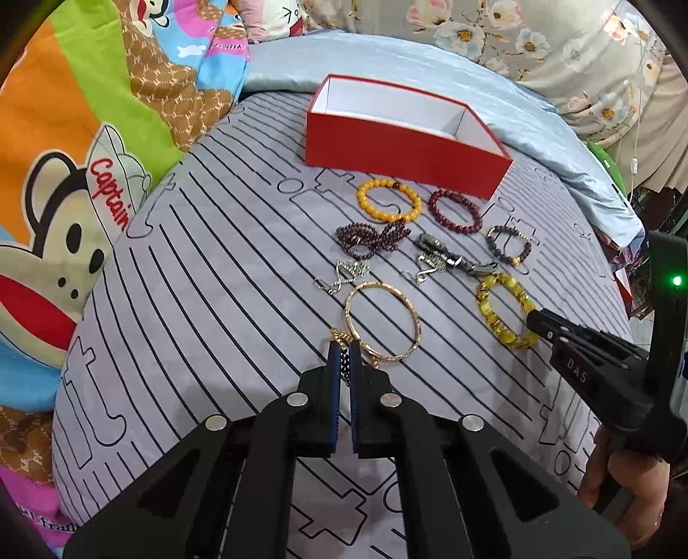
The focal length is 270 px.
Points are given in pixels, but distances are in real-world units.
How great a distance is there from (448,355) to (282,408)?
0.148m

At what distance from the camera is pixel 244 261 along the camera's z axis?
19.8cm

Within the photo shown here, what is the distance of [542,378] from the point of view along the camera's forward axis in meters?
0.173

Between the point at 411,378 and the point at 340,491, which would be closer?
the point at 340,491

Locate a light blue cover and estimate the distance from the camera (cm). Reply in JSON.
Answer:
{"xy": [516, 108], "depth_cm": 55.9}

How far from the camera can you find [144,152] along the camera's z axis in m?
0.205

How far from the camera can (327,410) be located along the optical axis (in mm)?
71

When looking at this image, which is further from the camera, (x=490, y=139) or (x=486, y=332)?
(x=490, y=139)

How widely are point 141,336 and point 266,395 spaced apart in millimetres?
107

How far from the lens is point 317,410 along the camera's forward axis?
7.0 centimetres

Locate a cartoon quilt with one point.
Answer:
(65, 172)

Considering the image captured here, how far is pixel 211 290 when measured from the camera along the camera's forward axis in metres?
0.181

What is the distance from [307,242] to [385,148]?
12.9cm

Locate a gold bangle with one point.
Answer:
(381,323)

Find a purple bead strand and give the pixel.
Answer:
[372,237]

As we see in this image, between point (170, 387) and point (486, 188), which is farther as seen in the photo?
point (486, 188)

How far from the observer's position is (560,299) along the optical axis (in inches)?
8.71

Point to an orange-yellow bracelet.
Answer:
(389, 200)

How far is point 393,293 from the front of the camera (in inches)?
7.91

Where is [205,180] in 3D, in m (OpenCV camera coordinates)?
(-0.147, -0.105, 0.240)

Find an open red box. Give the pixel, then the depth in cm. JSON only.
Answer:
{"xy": [400, 142], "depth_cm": 23.5}

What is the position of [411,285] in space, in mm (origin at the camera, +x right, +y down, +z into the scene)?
(54, 5, 207)

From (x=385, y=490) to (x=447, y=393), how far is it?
7.9 cm
